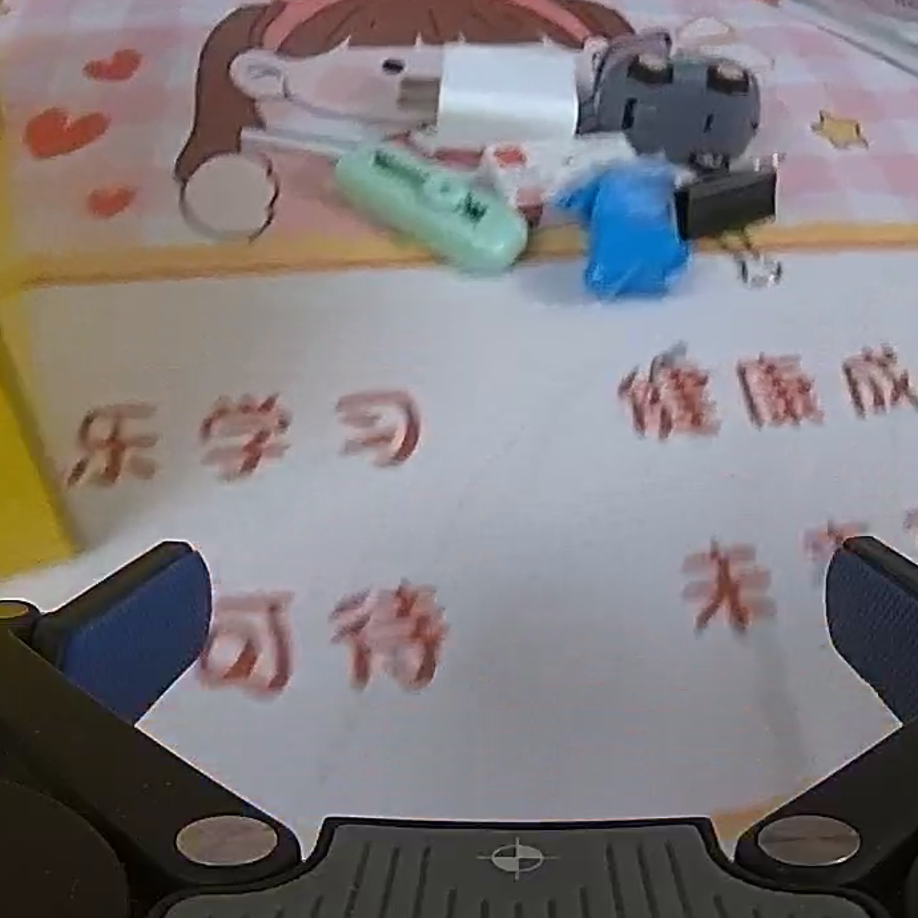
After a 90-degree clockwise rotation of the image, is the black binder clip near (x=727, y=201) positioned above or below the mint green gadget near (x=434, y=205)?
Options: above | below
below
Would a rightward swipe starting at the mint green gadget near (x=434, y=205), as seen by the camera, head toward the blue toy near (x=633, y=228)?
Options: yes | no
yes
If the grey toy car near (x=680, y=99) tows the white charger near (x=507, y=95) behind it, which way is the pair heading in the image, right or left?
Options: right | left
right
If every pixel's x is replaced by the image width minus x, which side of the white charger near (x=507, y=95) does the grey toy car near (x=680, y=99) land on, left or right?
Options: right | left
left
